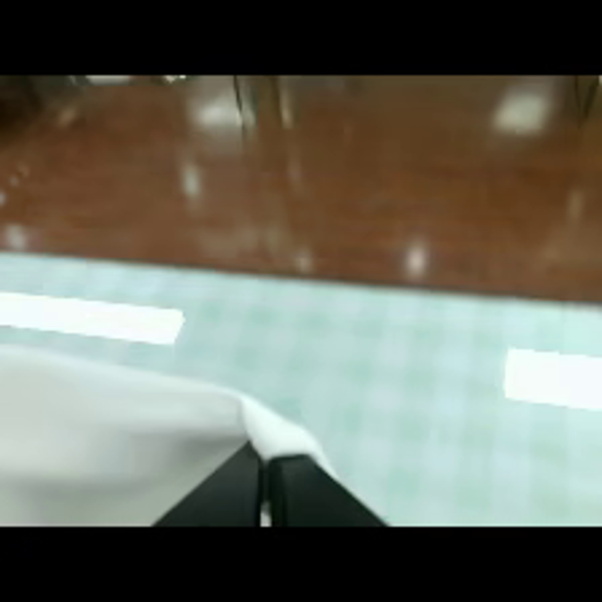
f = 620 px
[INFO] pixel (412, 372) depth from viewpoint: 799mm
[INFO] pixel (382, 458) depth (from camera): 733mm
[INFO] 3D dist pixel (382, 458) to pixel (509, 412): 164mm
[INFO] depth reading for pixel (417, 364): 806mm
[INFO] 3D distance between pixel (417, 364) and pixel (243, 482): 683mm
